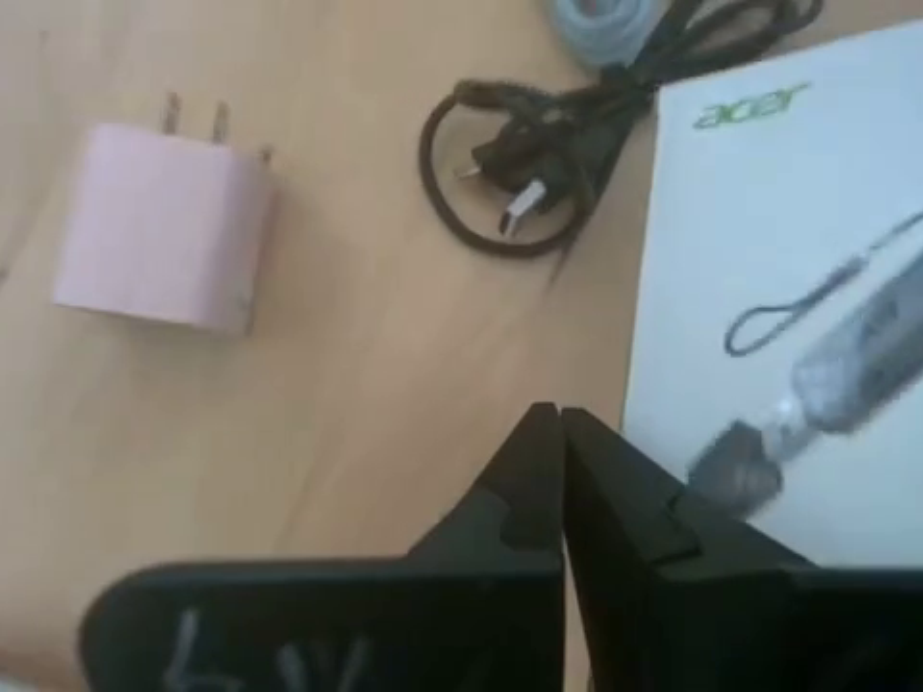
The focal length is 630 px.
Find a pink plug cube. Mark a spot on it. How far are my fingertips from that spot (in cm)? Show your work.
Where the fingertips would meet: pixel (558, 452), depth ~ 10.9 cm
Pink plug cube: pixel (164, 229), depth ~ 14.2 cm
Forward = object depth - fingertip depth = 14.2 - 10.9 = 3.3 cm
Right of the fingertips ~ -8.6 cm
Down from the fingertips ~ -4.5 cm
Total distance = sqrt(forward**2 + right**2 + down**2) = sqrt(3.3**2 + (-8.6)**2 + (-4.5)**2) = 10.3 cm
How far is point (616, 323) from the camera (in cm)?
17.6
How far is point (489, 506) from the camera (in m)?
0.070
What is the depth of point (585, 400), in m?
0.173
